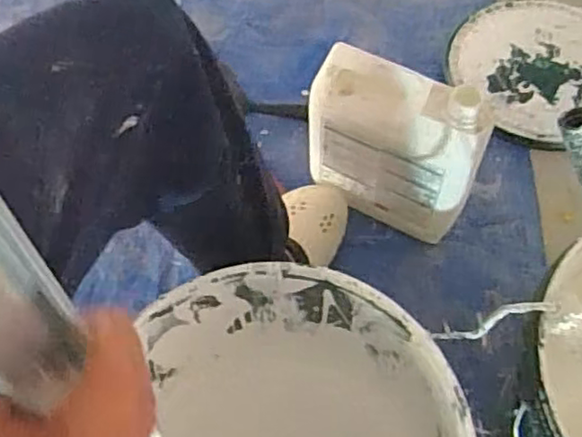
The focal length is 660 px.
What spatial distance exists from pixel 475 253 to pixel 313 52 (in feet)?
1.427

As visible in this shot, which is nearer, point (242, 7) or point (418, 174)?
point (418, 174)

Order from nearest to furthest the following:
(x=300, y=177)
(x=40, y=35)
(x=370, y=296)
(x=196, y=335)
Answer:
1. (x=40, y=35)
2. (x=370, y=296)
3. (x=196, y=335)
4. (x=300, y=177)

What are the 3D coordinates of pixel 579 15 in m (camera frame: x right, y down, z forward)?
(0.490, -0.344, 1.105)

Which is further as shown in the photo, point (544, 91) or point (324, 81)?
point (544, 91)

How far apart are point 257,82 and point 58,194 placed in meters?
0.669

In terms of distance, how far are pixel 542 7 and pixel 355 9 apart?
0.319m

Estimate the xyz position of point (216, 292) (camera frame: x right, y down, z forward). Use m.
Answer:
(-0.064, 0.064, 0.572)

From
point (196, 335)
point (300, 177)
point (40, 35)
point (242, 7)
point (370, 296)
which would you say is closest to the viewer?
point (40, 35)

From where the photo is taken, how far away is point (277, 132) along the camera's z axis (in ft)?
3.306

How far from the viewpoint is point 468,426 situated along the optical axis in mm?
495

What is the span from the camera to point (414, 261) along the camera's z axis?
0.905 meters

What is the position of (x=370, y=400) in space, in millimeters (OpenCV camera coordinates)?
(84, 191, 701)

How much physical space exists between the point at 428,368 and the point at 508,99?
610mm

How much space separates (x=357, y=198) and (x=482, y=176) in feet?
0.674

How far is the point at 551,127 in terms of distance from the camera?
0.987 metres

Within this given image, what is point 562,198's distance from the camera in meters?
0.968

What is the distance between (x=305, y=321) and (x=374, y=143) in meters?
0.250

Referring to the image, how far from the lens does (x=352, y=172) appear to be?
856 millimetres

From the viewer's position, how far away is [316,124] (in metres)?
0.823

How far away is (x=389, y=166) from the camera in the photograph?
2.620 ft

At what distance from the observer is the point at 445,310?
0.861 meters

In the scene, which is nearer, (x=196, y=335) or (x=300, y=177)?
(x=196, y=335)
